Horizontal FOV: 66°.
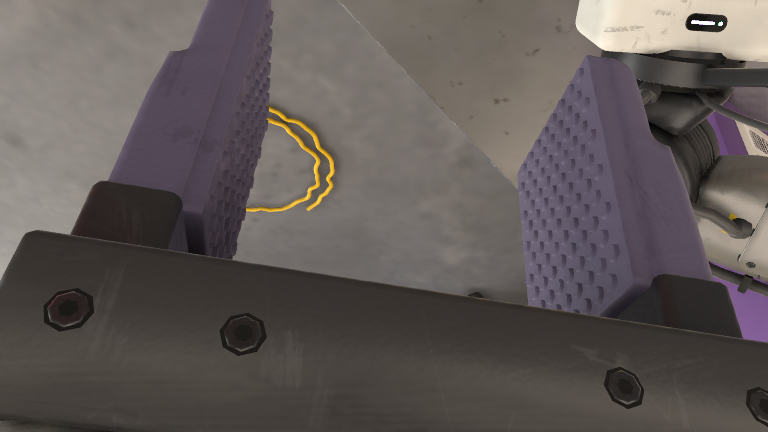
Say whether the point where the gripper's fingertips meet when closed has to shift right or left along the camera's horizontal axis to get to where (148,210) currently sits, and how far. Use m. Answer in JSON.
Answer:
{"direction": "left", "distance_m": 0.036}

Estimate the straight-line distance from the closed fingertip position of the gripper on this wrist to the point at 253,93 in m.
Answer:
0.038

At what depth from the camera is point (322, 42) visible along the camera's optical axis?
5.149 ft

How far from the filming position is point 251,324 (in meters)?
0.063

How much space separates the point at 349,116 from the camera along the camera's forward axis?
1.781m

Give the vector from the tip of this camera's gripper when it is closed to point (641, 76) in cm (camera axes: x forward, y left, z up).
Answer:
(16.5, -12.1, 4.2)

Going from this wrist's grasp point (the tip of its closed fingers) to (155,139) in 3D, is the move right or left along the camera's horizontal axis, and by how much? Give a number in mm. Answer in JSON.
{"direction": "left", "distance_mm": 38}

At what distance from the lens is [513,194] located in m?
2.027

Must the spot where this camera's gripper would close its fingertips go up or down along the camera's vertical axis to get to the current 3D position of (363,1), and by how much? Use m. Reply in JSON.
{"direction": "up", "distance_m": 0.141}

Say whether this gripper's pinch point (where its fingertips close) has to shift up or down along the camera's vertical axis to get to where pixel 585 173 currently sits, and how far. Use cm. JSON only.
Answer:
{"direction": "down", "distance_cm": 1.9}

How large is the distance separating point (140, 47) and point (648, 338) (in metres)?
1.764

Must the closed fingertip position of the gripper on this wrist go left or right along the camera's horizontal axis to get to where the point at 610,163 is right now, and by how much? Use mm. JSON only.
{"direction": "right", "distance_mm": 32}

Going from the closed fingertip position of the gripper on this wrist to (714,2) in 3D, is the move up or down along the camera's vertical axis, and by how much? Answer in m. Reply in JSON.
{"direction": "up", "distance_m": 0.073}

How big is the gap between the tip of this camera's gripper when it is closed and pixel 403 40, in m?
0.380

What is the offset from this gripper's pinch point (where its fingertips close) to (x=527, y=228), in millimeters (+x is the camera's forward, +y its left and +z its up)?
(3, -26, -29)

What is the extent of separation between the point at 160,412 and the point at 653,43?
0.959 feet

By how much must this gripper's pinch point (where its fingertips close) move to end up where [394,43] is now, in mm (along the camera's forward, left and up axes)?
(364, -3, 117)

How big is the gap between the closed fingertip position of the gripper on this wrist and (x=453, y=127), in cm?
169.1

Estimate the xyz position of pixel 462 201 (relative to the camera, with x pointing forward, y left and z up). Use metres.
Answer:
(2.076, -0.275, 0.051)

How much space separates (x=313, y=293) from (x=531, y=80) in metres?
0.485
